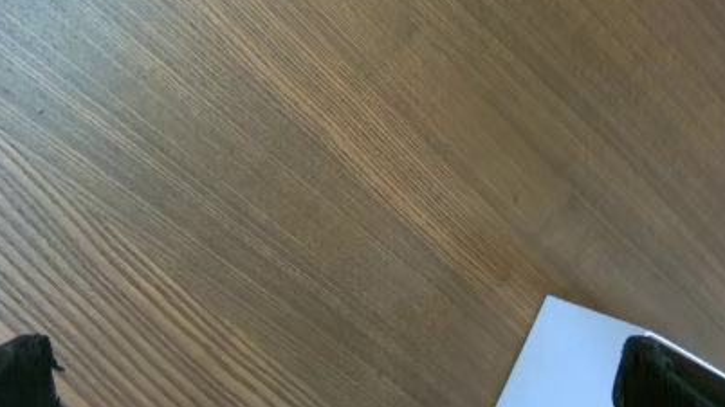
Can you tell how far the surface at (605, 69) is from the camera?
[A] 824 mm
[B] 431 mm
B
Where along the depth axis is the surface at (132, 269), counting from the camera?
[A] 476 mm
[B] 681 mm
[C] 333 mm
C
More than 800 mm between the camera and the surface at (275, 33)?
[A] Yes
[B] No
B
